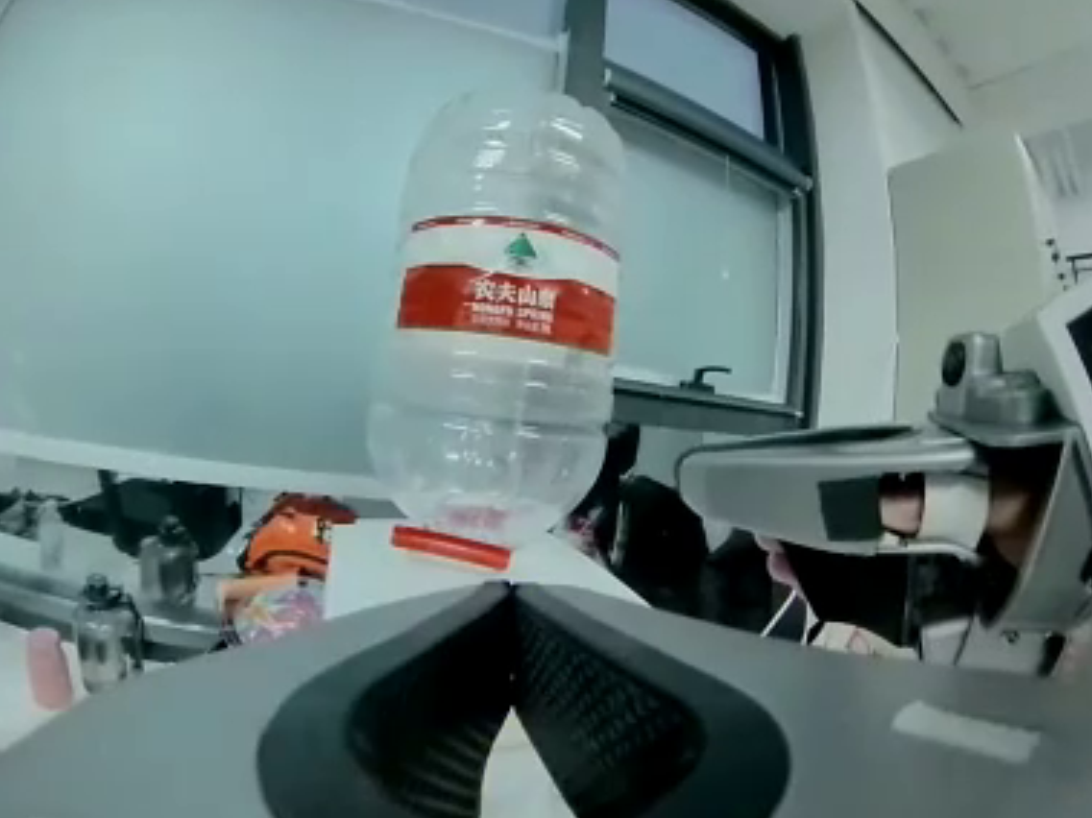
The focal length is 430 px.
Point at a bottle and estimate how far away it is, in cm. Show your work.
Pixel: (494, 381)
Opposite edges: (400, 301), (611, 332)
Apparent size = sqrt((611 - 400)^2 + (332 - 301)^2) = 213 px
True size ≈ 18.0 cm
Distance from the camera = focal length * true size / apparent size = 430 * 18.0 / 213 = 36.3 cm
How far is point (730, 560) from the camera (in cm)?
94.1
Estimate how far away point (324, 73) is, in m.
0.805
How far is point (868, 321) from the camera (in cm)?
103.3
